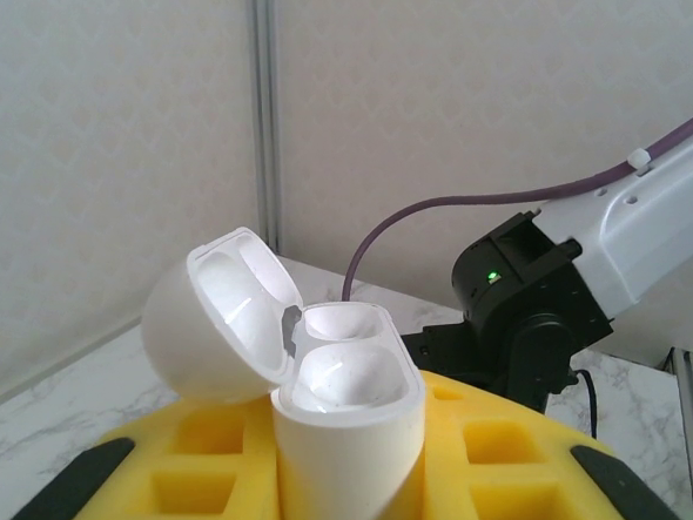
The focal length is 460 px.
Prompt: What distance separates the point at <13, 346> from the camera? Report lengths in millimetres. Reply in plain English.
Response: The point at <13, 346> sits 565 mm from the camera.

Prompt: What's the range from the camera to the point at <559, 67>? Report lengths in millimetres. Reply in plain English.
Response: From the viewpoint of this photo, the point at <559, 67> is 603 mm away.

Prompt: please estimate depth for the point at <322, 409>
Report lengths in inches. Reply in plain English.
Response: From the viewpoint of this photo, the point at <322, 409> is 2.4 in away.

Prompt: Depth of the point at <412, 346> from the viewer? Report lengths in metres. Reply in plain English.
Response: The point at <412, 346> appears at a camera distance of 0.291 m.

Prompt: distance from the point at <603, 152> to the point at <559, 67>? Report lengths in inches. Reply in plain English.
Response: In the real scene, the point at <603, 152> and the point at <559, 67> are separated by 5.1 in, point to point.

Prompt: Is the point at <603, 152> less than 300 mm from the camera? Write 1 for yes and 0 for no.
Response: 0

